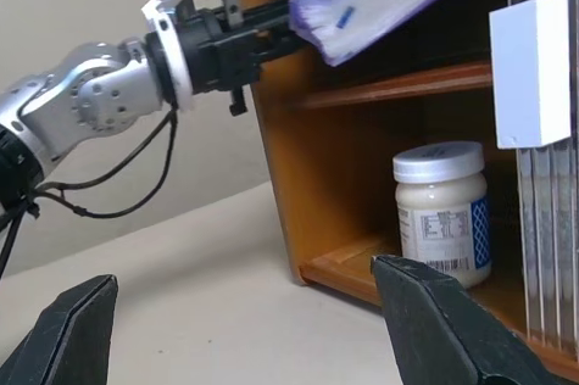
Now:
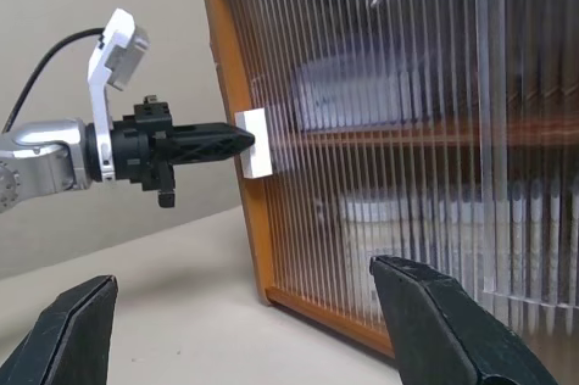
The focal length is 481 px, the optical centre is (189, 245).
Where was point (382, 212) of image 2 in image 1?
[440, 171]
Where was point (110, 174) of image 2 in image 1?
moved
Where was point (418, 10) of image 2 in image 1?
out of view
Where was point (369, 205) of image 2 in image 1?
[425, 163]
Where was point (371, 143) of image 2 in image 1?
[425, 91]
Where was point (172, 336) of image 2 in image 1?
[203, 323]
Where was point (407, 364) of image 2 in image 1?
on the gripper
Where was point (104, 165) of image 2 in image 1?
moved
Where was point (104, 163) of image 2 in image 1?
moved
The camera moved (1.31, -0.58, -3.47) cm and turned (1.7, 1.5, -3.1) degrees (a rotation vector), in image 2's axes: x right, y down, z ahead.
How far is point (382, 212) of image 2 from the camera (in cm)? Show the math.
In image 1: (440, 171)
Lens distortion: small
With the camera's turn undone = (440, 171) rotated by (-1.7, -1.5, 3.1) degrees = (426, 200)
Shift in x = 426 − 382 = 44 px
Pixels from centre = 426 − 189 = 237 px
Depth = (focal length × move right − pixels from centre × move ahead) ÷ shift = (481 × 1.31 − 237 × (-3.47)) ÷ 44 = (630.11 − (-822.39)) ÷ 44 = 1452.5 ÷ 44 = 33.0 cm
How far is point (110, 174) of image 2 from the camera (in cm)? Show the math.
In image 1: it moved, so can't triangulate
Estimated depth ≈ 38.6 cm
